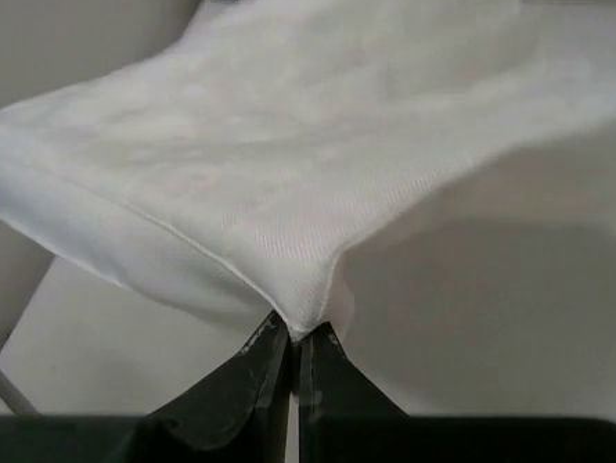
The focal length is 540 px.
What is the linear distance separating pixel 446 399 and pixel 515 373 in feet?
0.163

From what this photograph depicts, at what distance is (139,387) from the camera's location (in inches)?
25.65

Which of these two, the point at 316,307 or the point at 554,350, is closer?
the point at 316,307

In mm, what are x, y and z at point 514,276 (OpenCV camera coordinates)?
(137, 30, 356)

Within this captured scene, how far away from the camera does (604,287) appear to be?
329mm

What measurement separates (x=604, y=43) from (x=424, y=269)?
1.053ft

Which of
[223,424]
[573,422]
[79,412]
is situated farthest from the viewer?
[79,412]

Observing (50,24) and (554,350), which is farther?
(50,24)

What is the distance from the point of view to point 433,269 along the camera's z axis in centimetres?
37.6

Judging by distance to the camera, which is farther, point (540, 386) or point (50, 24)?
point (50, 24)

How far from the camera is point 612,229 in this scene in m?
0.333

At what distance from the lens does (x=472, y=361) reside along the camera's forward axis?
1.178 ft

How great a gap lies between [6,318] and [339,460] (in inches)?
35.32

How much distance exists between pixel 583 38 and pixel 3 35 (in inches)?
25.46

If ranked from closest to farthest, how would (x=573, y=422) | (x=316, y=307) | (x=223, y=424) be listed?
(x=573, y=422), (x=223, y=424), (x=316, y=307)

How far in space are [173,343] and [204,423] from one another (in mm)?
605

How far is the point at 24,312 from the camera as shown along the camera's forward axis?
32.25 inches

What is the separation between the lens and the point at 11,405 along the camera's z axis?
29.67 inches

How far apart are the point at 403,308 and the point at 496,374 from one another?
0.076 metres

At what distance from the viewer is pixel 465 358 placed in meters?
0.361

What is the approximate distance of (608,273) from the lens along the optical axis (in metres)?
0.330

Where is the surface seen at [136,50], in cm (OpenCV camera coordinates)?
(-24.5, -25.7, 79.6)

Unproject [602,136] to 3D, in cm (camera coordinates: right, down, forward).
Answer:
(18.2, -5.8, 33.1)
